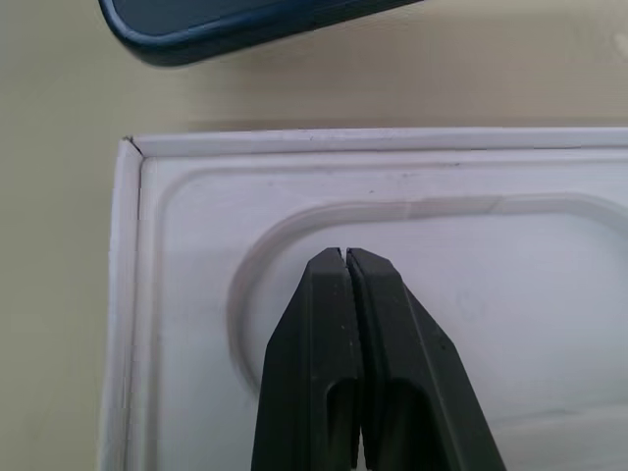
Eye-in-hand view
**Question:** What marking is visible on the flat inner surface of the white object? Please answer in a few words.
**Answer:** A rounded, curved outline

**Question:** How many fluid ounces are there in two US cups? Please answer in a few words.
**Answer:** 16 US fluid ounces

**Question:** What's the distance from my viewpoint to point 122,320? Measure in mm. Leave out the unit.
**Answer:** 88

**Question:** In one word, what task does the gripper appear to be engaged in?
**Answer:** Positioning

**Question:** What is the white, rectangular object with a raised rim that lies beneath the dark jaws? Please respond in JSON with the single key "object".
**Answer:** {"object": "box or tray"}

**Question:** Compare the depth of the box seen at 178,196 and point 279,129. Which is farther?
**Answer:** point 279,129

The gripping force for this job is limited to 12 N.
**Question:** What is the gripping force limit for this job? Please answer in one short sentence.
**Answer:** The gripping force limit is 12 N.

